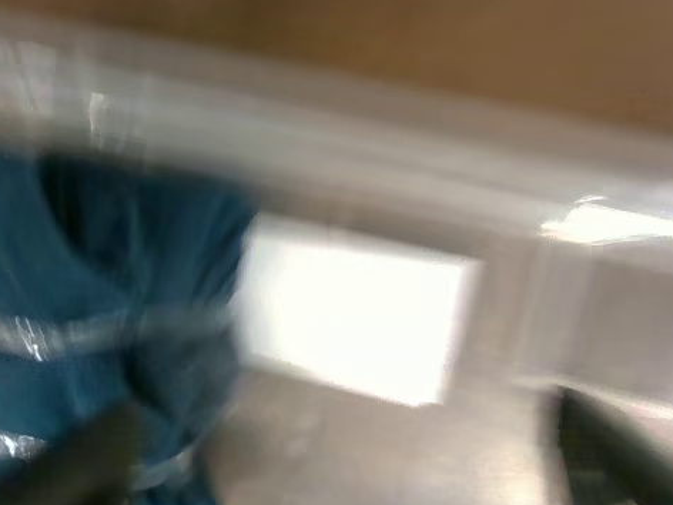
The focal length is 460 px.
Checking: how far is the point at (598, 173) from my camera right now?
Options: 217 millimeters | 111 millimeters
217 millimeters
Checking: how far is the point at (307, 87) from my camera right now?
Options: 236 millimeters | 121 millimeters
236 millimeters
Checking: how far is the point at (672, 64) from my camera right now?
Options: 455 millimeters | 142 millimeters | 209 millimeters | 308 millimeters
209 millimeters
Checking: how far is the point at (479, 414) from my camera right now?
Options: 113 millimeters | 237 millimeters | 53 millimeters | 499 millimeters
237 millimeters
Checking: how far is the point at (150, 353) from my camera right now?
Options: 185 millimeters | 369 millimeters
185 millimeters
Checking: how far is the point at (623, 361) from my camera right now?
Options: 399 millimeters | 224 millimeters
224 millimeters
